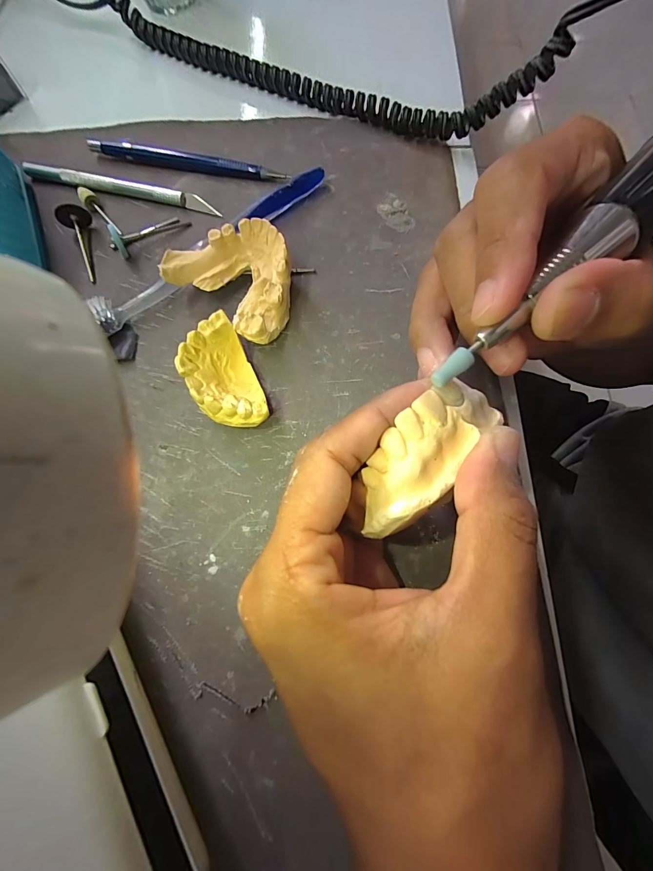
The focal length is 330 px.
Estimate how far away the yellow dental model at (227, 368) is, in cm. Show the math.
Edge pixels: (200, 322), (253, 428)
Physical span across the line of sight ~ 5.8 cm
Span in pixels = sqrt((253 - 200)**2 + (428 - 322)**2) = 119 px
Depth = focal length * physical span / span in pixels = 330 * 5.8 / 119 = 16.1 cm
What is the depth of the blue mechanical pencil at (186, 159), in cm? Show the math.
Edge pixels: (87, 145), (288, 178)
Physical span across the line of sight ~ 13.5 cm
Span in pixels = sqrt((288 - 87)**2 + (178 - 145)**2) = 204 px
Depth = focal length * physical span / span in pixels = 330 * 13.5 / 204 = 21.8 cm
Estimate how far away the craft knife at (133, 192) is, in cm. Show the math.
Edge pixels: (21, 167), (212, 206)
Physical span across the line of sight ~ 12.7 cm
Span in pixels = sqrt((212 - 21)**2 + (206 - 167)**2) = 195 px
Depth = focal length * physical span / span in pixels = 330 * 12.7 / 195 = 21.5 cm
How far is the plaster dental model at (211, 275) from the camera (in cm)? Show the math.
Edge pixels: (158, 270), (291, 270)
Physical span across the line of sight ~ 7.2 cm
Span in pixels = 291 - 158 = 133 px
Depth = focal length * physical span / span in pixels = 330 * 7.2 / 133 = 17.9 cm
